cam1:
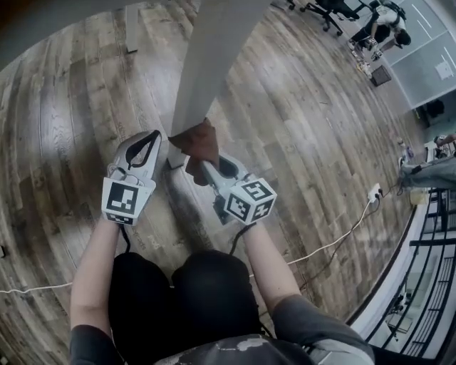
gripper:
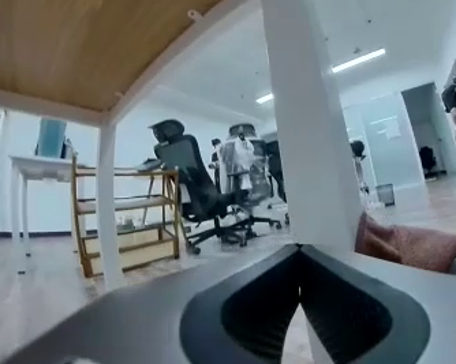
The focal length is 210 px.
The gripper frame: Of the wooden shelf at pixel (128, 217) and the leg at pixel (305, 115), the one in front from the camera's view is the leg.
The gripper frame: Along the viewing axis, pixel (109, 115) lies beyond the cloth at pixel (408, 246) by 0.55 m.
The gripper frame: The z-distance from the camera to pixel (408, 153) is 3.30 m.
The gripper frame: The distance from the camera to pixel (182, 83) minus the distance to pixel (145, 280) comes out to 3.35 m.
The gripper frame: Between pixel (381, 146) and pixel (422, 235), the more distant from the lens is pixel (381, 146).
